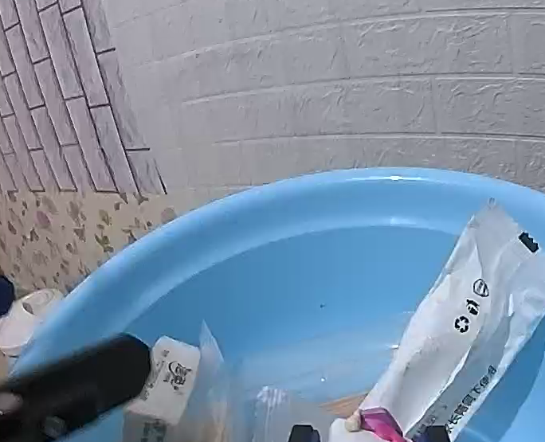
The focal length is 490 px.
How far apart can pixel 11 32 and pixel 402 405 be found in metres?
1.066

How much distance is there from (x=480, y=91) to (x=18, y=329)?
3.664 ft

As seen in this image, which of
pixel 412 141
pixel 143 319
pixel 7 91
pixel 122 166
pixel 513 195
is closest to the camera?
pixel 513 195

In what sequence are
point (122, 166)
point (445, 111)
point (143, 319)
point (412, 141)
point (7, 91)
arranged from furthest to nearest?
point (7, 91), point (122, 166), point (412, 141), point (445, 111), point (143, 319)

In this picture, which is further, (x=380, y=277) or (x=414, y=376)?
(x=380, y=277)

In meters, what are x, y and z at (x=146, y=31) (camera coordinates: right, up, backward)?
(-0.206, 0.301, -0.713)

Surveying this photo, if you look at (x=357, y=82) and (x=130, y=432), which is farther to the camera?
(x=357, y=82)

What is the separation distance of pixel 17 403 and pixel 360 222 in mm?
196

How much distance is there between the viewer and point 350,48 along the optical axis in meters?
0.569

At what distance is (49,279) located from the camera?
4.633 ft

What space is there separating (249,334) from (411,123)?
0.410 meters

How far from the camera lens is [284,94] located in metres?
0.653

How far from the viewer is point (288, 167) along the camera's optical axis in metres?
0.717

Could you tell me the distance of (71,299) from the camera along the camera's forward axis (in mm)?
218

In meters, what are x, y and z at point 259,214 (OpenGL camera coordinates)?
(-0.007, 0.003, -0.262)

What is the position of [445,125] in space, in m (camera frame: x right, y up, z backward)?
(0.202, 0.121, -0.557)

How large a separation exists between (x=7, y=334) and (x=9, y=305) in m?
1.077

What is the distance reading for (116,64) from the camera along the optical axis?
78.0 centimetres

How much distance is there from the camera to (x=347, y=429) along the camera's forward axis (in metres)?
0.111

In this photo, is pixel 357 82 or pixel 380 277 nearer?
pixel 380 277

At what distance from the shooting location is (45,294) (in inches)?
46.87

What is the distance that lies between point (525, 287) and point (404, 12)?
43.5cm

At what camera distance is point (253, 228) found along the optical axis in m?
0.262
